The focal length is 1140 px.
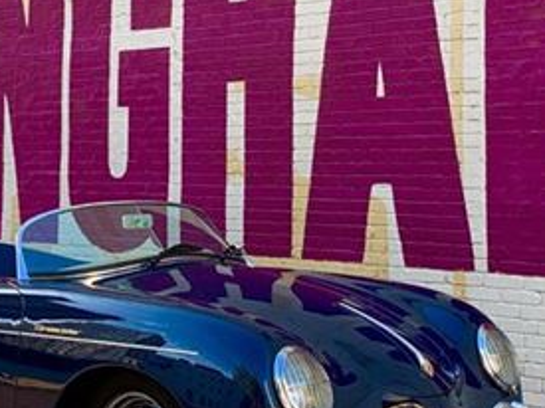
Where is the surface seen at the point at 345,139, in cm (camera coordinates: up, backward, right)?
(40, -697, 45)

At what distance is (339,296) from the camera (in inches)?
178

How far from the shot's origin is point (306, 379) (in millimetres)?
3818

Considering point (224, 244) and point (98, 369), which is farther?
point (224, 244)

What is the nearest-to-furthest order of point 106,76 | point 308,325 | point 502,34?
point 308,325
point 502,34
point 106,76

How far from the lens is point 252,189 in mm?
7385

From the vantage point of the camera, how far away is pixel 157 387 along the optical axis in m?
4.05

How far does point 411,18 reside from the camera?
22.0 ft

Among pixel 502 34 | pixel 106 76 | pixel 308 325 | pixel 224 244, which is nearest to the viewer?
pixel 308 325

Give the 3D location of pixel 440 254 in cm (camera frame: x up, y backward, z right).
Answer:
(-29, -660, 96)

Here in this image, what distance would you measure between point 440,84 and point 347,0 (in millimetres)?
859

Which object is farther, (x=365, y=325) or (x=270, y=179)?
(x=270, y=179)

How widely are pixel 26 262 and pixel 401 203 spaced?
2716 millimetres

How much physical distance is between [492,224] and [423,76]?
0.96 metres

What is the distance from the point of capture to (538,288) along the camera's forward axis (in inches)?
245

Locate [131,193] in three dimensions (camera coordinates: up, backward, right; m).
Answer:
(0.08, -8.07, -1.00)

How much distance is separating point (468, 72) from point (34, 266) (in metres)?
2.94

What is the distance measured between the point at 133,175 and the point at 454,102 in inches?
101

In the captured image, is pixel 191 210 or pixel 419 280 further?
pixel 419 280

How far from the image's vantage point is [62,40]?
8619 mm

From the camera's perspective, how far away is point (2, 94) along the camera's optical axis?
9026mm

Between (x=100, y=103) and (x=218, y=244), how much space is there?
10.9 feet

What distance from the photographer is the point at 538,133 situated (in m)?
6.24
